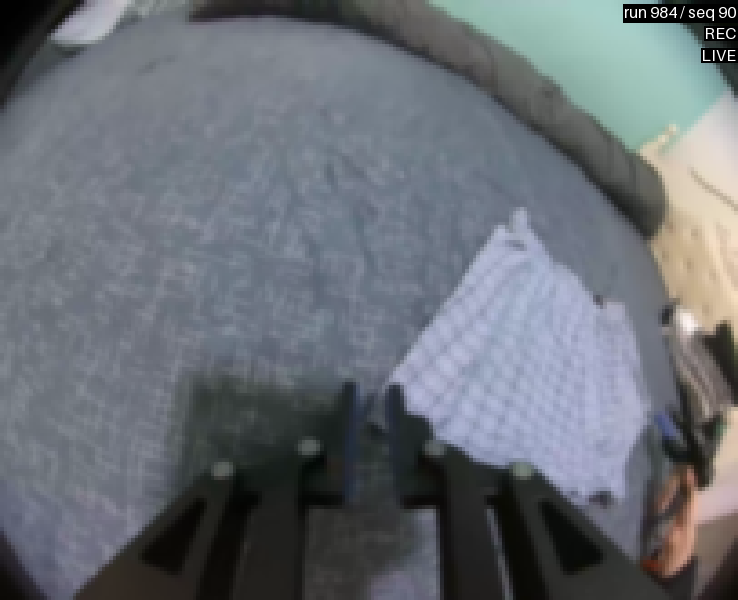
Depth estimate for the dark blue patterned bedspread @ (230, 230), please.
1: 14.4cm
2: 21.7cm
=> 1: 14.4cm
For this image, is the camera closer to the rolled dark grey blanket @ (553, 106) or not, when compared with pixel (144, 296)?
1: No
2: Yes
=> 1: No
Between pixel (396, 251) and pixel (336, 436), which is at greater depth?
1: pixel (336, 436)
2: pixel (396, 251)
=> 2: pixel (396, 251)
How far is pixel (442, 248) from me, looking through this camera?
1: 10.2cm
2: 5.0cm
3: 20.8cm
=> 3: 20.8cm
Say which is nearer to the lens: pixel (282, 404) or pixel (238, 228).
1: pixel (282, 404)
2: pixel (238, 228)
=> 1: pixel (282, 404)
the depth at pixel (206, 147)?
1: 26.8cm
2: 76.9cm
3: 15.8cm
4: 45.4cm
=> 3: 15.8cm
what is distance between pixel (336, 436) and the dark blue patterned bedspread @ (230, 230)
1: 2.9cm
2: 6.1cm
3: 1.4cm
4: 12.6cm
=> 4: 12.6cm
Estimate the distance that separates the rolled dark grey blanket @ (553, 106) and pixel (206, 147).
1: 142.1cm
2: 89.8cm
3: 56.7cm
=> 2: 89.8cm
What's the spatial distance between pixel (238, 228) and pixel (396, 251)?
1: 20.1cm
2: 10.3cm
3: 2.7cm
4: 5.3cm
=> 2: 10.3cm
